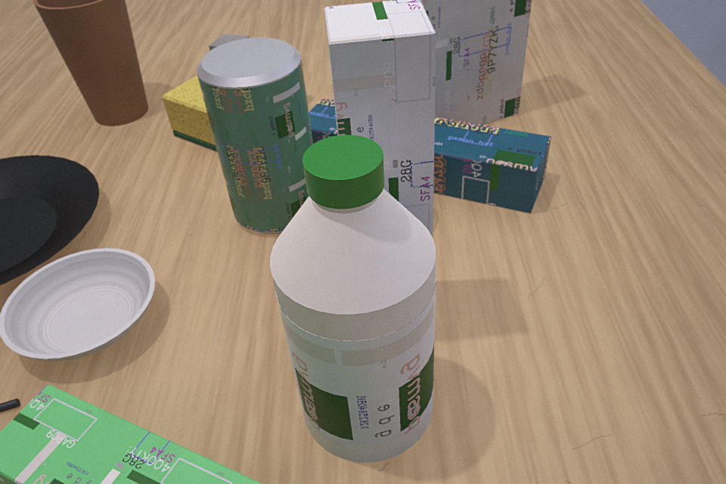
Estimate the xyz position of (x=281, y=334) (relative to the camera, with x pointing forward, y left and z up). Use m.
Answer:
(0.370, 0.049, -0.056)

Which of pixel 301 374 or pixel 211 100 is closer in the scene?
pixel 301 374

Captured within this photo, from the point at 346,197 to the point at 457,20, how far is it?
0.969 feet

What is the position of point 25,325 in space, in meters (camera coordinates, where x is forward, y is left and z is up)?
(0.374, 0.207, -0.051)

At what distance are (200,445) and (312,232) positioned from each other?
15.2 centimetres

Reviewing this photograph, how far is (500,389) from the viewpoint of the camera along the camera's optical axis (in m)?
0.331

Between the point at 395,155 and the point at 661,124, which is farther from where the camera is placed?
the point at 661,124

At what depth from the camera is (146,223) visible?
0.461 m

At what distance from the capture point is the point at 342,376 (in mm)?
259

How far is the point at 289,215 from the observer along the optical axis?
0.429 m

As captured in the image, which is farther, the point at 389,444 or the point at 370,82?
the point at 389,444

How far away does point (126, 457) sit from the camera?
0.275 metres

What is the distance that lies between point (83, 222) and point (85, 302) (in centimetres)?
6.8

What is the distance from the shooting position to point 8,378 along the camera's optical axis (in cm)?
35.8

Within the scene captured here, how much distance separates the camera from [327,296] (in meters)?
0.232

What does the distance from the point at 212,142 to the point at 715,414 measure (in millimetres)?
413

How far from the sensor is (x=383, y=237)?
0.232 m
